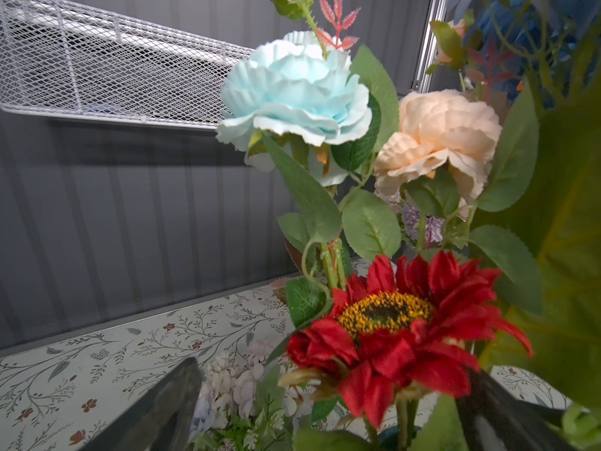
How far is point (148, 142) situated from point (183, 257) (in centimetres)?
22.3

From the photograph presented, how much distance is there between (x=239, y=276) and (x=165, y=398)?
0.585 meters

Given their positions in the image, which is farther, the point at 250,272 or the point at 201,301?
the point at 250,272

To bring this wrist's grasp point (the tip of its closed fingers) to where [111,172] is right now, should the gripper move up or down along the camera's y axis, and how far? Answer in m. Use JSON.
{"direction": "up", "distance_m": 0.134}

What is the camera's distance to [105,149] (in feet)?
1.454

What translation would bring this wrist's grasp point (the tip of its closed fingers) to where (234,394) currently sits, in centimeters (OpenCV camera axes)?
(-8.2, 12.9, 20.4)

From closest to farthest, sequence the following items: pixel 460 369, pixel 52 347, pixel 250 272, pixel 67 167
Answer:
1. pixel 460 369
2. pixel 67 167
3. pixel 52 347
4. pixel 250 272

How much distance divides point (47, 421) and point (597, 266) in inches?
22.53

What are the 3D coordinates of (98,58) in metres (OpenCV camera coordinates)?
(-0.258, -0.201, 0.354)

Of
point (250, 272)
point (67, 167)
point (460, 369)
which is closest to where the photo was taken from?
point (460, 369)

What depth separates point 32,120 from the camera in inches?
15.61

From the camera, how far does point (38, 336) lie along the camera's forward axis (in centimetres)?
50.1

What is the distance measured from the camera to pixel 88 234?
0.477 m

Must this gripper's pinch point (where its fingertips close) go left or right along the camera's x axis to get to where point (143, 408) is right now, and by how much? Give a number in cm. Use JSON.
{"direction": "left", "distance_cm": 5.1}

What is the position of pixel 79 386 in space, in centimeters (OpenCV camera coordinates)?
(-32.2, 22.2, 40.5)

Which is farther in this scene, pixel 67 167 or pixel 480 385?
pixel 67 167

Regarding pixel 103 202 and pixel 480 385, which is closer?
pixel 480 385

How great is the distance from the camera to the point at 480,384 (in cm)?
7.2

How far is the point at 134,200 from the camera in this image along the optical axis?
19.20 inches

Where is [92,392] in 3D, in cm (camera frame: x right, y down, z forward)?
(-29.9, 22.7, 39.8)

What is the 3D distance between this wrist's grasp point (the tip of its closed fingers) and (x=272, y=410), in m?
0.243

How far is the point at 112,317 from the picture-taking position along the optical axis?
1.793ft

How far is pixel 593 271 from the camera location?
0.299 feet

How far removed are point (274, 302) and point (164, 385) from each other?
517 mm

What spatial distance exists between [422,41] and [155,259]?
2.664 feet

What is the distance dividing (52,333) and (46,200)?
24.0 centimetres

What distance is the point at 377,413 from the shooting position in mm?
71
